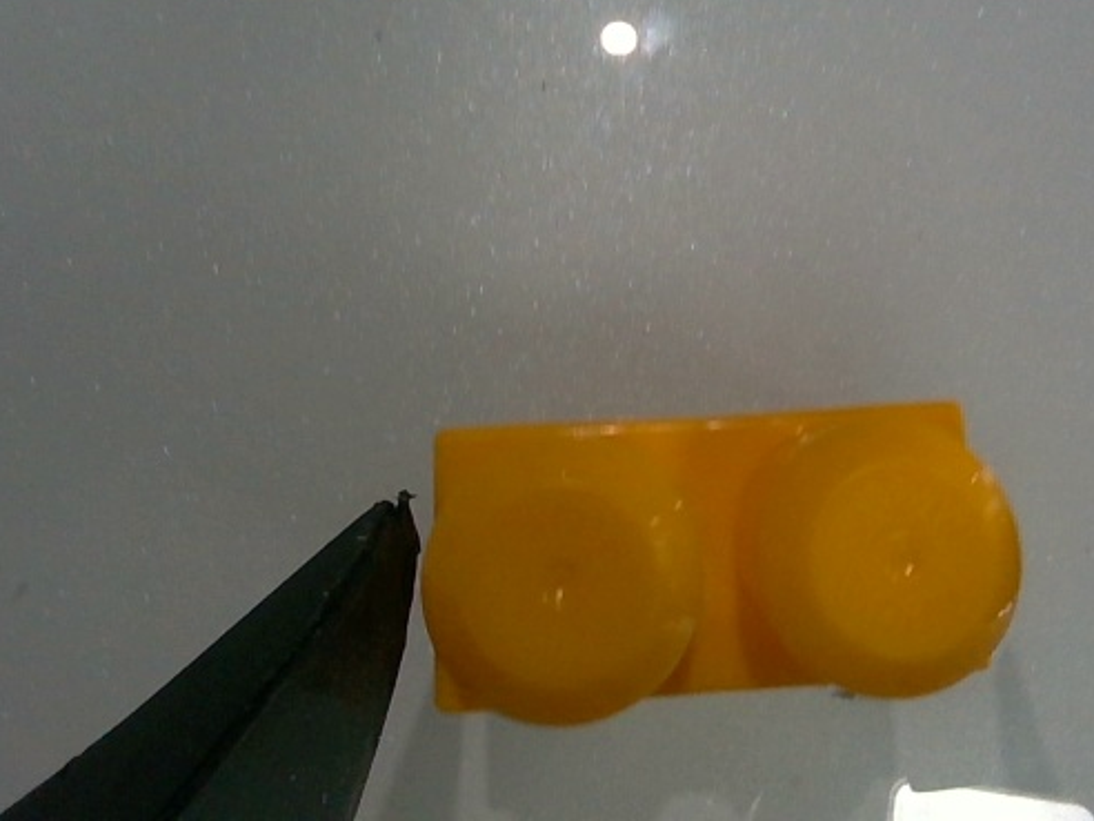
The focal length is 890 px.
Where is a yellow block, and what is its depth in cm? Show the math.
Location: (619, 564)
Edge pixels: (424, 580), (1019, 548)
Size in pixels = sqrt((1019 - 424)**2 + (580 - 548)**2) = 596 px
True size ~ 5.5 cm
Distance = focal length * true size / size in pixels = 890 * 5.5 / 596 = 8.2 cm
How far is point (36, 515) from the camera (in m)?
0.135
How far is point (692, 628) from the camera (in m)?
0.081
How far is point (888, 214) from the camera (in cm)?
15.3
